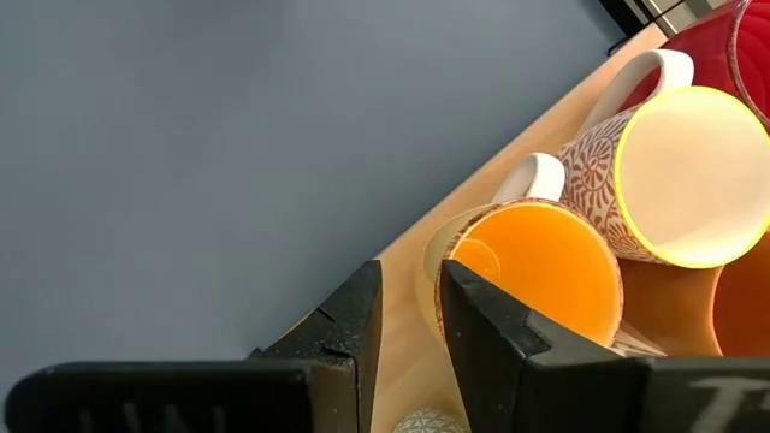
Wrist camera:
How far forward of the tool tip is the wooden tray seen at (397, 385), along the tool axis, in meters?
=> 0.119 m.
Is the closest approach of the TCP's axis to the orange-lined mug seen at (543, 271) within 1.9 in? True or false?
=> False.
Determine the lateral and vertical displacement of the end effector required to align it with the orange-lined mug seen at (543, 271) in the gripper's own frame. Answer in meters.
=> 0.066 m to the right, then 0.036 m down.
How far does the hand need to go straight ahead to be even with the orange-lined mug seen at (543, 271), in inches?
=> 2.9 in.
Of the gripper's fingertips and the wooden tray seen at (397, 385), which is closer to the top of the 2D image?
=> The gripper's fingertips.
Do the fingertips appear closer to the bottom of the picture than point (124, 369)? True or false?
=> False.
